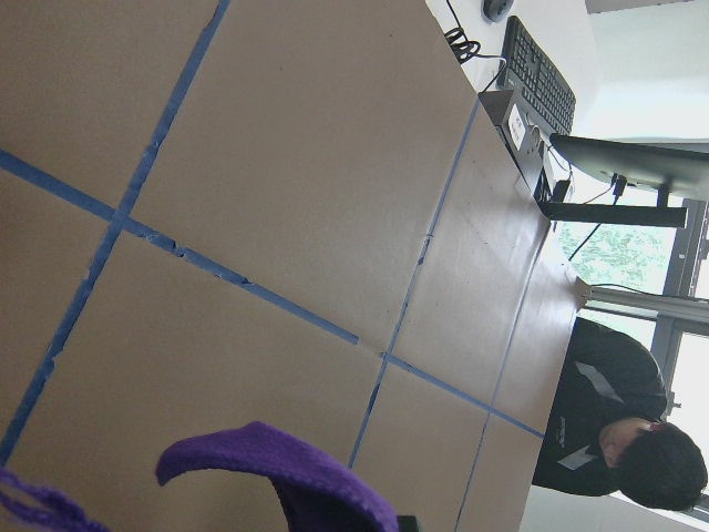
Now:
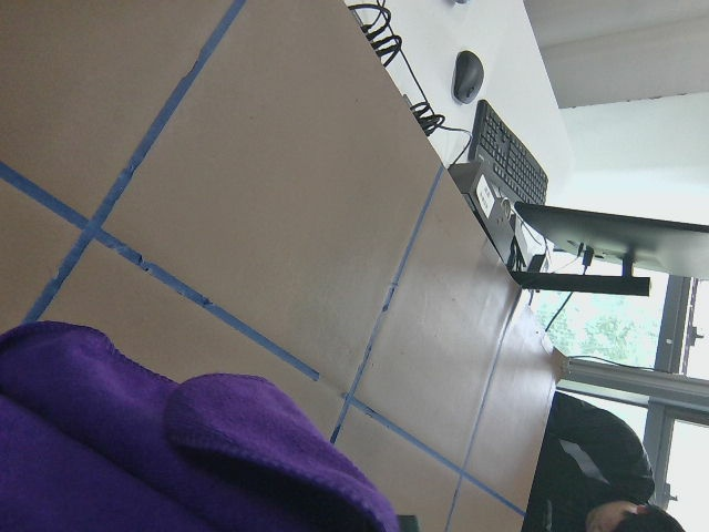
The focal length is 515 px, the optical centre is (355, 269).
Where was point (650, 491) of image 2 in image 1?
[663, 408]
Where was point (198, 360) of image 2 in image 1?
[241, 342]
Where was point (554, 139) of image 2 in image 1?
[583, 51]
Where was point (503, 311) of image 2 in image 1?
[532, 248]
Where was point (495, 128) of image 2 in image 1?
[526, 47]
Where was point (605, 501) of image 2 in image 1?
[619, 418]
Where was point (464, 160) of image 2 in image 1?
[495, 87]
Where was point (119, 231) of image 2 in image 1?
[148, 217]
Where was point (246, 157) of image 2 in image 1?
[277, 116]
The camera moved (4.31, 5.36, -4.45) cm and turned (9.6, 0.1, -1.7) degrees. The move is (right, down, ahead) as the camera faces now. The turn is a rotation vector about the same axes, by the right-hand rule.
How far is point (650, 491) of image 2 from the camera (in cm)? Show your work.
In image 1: (663, 408)
Lens distortion: small
With the camera's turn undone = (663, 408) rotated by (-9.6, -0.1, 1.7) degrees = (676, 516)
Disparity in x = 676 - 650 = 26 px
Pixels from centre = 676 - 355 = 321 px
Depth = (focal length · move right - pixels from centre · move ahead) / disparity = (515 · 4.31 - 321 · (-4.45)) / 26 = (2219.65 - (-1428.45)) / 26 = 3648.1 / 26 = 140.3 cm
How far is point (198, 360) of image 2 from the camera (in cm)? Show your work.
In image 1: (241, 342)
Lens distortion: small
With the camera's turn undone = (241, 342) rotated by (-9.6, -0.1, 1.7) degrees = (232, 429)
Disparity in y = 429 - 360 = 69 px
Pixels from centre = 429 - 269 = 160 px
Depth = (focal length · move down - pixels from centre · move ahead) / disparity = (515 · 5.36 - 160 · (-4.45)) / 69 = (2760.4 - (-712)) / 69 = 3472.4 / 69 = 50.3 cm
